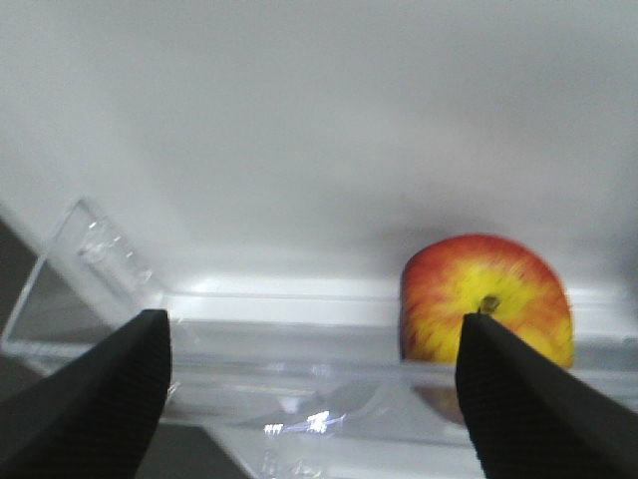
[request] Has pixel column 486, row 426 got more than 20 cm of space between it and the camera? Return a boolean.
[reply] False
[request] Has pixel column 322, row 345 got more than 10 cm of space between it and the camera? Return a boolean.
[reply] True
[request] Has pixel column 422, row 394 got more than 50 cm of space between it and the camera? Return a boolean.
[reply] False
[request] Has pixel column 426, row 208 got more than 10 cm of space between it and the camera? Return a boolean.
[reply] True
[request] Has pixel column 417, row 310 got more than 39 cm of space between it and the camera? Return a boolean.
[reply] False
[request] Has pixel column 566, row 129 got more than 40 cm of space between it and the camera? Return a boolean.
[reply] False
